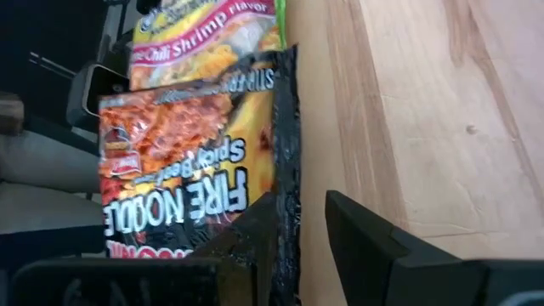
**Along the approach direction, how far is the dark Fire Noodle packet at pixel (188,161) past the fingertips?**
1.2in

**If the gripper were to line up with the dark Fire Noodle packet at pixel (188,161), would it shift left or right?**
Left

